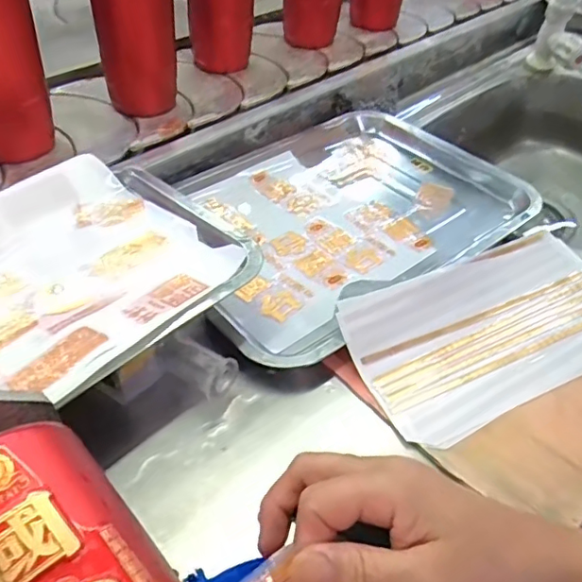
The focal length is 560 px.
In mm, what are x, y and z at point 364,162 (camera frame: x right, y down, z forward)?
(81, -142, 619)

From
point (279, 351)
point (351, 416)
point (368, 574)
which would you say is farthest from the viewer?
point (279, 351)

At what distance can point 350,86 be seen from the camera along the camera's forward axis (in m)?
0.690

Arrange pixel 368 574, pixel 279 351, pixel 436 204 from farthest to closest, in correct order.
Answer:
pixel 436 204, pixel 279 351, pixel 368 574

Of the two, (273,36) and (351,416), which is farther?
(273,36)

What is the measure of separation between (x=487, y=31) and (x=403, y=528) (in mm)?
862

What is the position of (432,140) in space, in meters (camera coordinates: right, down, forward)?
(0.162, -0.173, 0.639)

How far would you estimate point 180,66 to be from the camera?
725 mm

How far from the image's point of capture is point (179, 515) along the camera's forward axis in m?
0.338

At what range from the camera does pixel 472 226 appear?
540 mm

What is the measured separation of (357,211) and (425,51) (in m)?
0.364

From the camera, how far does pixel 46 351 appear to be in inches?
13.91

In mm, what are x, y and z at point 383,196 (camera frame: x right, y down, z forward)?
(96, -98, 577)

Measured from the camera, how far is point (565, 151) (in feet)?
2.687

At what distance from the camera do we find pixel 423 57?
2.585ft

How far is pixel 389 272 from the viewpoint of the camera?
0.491m

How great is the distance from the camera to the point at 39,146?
567 mm

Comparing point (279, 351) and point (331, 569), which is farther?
point (279, 351)

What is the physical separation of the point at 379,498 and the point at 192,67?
644mm

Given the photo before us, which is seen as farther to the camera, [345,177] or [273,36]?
[273,36]

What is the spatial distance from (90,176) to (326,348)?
0.842 ft

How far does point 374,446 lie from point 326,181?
30.8 cm

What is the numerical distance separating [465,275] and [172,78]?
1.315 ft
